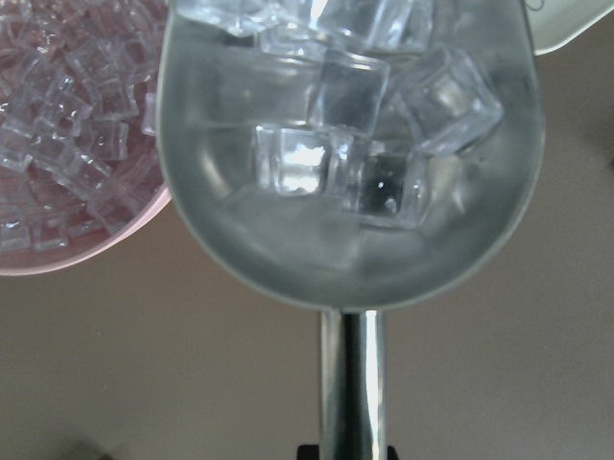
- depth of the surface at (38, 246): 24.2 centimetres.
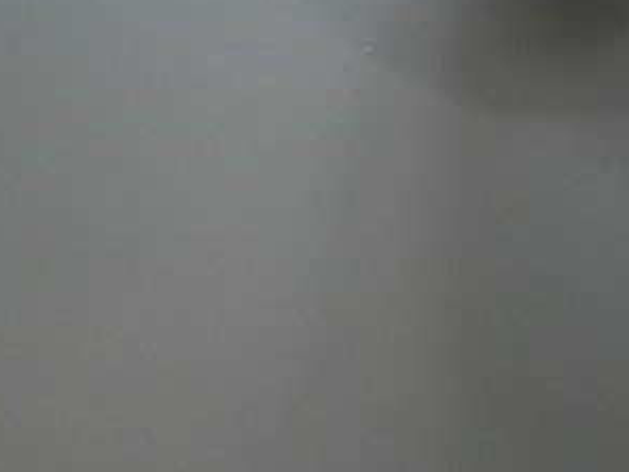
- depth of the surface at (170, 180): 34.0 centimetres.
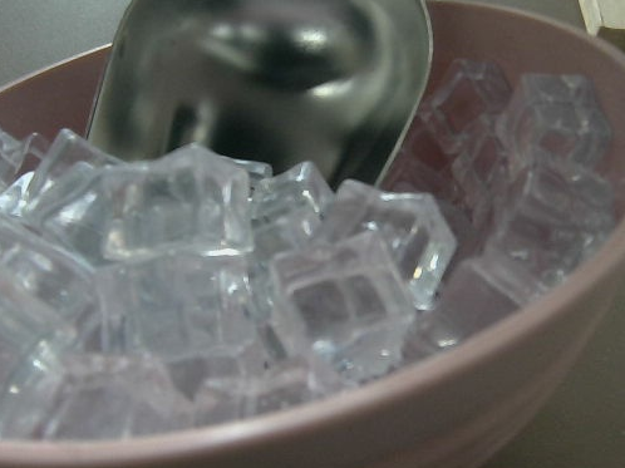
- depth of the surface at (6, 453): 9.2 centimetres.
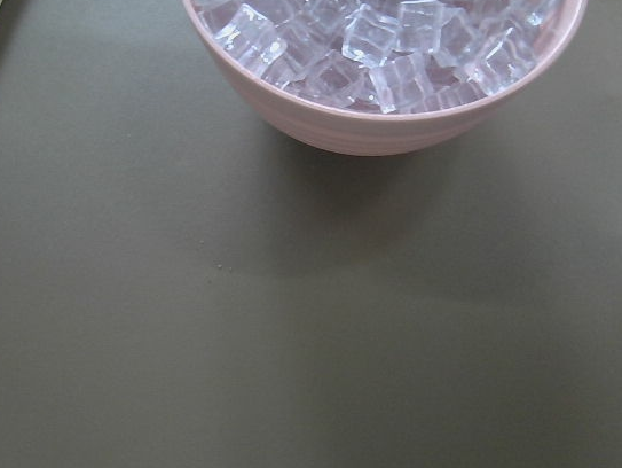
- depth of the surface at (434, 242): 31.8 centimetres.
